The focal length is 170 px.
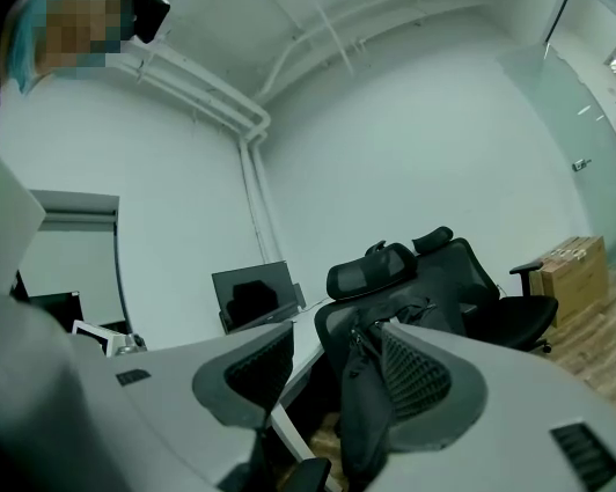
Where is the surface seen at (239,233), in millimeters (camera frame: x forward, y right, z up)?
(1550, -622, 111)

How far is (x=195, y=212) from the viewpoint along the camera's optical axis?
124.5cm

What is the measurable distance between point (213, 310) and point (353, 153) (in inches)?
73.08

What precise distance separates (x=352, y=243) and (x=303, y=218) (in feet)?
1.980

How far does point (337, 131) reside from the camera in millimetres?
1707

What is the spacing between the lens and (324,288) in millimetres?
1789

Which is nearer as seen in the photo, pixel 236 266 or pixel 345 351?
pixel 345 351

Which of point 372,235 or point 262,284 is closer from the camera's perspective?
point 262,284

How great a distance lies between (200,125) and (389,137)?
1.971 metres

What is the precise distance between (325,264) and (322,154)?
1.204 meters

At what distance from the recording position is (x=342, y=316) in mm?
642

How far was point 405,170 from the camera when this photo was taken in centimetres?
139.3

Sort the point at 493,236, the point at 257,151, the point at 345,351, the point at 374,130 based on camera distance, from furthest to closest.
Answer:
1. the point at 257,151
2. the point at 374,130
3. the point at 493,236
4. the point at 345,351

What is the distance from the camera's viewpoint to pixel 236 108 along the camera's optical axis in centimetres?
177.1

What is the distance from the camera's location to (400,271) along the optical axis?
631mm

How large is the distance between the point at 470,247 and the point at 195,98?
2904 mm

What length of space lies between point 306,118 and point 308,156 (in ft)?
1.896

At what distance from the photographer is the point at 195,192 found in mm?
1289

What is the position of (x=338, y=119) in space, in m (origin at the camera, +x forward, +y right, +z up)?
(1.701, 0.317, 1.441)

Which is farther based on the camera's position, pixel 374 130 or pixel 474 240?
pixel 374 130

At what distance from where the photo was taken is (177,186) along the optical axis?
117.0 centimetres

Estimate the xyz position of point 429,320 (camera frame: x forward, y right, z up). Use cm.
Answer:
(41.0, 33.8, -21.8)

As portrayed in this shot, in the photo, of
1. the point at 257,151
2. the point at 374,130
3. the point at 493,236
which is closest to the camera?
the point at 493,236
